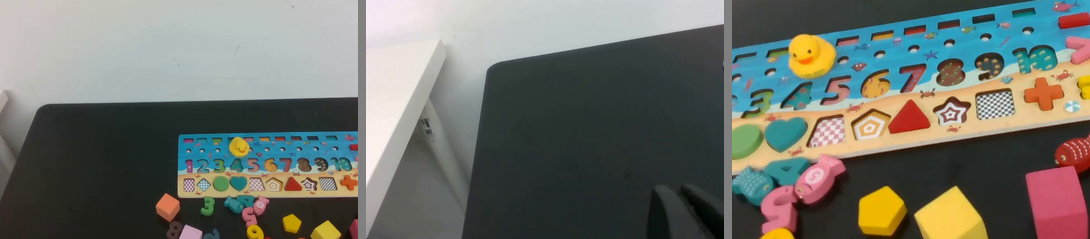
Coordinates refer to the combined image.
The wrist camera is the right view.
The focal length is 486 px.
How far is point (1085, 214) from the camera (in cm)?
30.0
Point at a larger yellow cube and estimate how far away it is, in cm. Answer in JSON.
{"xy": [950, 220], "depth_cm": 31.3}
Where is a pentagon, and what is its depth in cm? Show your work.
Position in the image: (882, 210)
Opposite edges: (859, 224), (904, 203)
Span in the image = sqrt((904 - 859)**2 + (224 - 203)**2) = 50 px
Physical span ~ 3.4 cm
Distance from the camera = focal length * physical span / span in the image = 486 * 3.4 / 50 = 33.0 cm
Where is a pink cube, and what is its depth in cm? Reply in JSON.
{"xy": [1056, 205], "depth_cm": 30.0}
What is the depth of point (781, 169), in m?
0.40
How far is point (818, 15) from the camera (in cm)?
59.6
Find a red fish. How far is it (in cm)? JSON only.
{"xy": [1081, 151], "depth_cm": 36.9}
